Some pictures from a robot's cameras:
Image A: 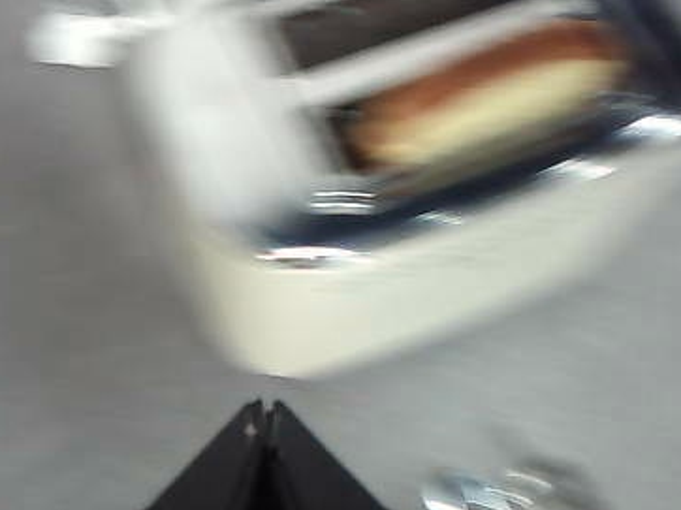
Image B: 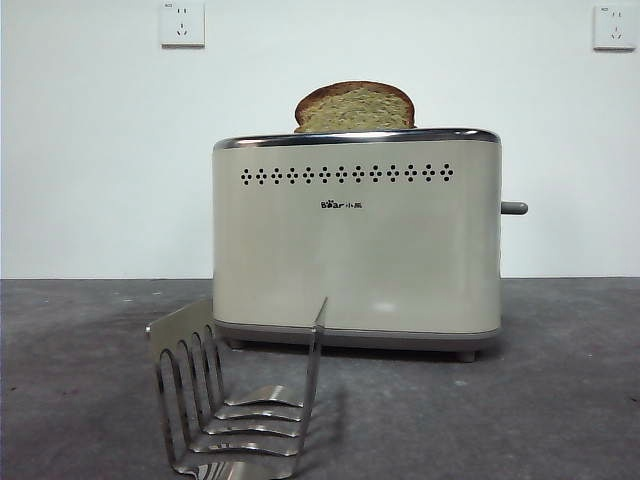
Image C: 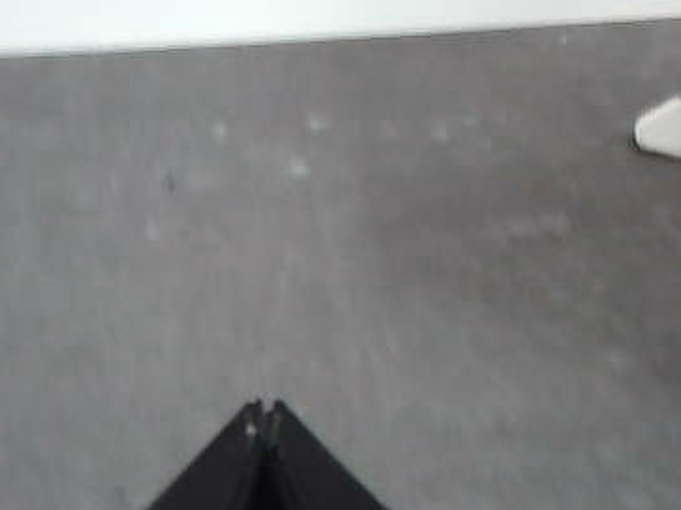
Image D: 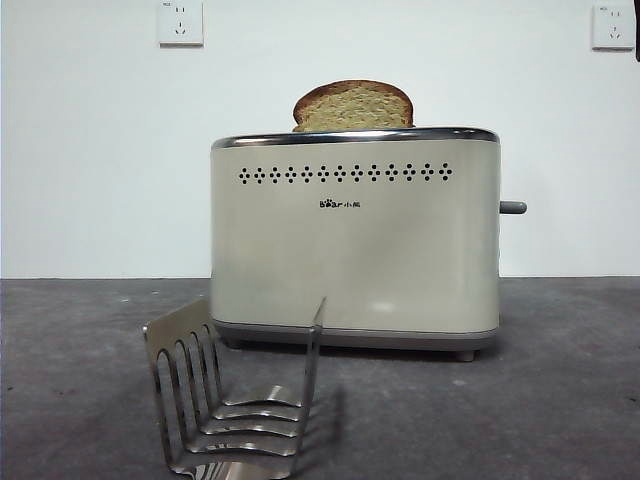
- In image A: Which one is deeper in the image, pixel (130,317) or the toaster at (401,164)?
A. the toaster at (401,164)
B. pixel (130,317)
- B
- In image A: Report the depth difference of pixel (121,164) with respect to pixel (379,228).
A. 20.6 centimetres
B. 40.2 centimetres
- A
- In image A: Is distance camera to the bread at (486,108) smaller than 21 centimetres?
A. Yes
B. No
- B
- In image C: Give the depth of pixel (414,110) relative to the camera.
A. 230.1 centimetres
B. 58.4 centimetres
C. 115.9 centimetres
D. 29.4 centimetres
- B
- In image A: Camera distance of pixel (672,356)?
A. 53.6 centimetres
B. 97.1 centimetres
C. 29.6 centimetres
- A
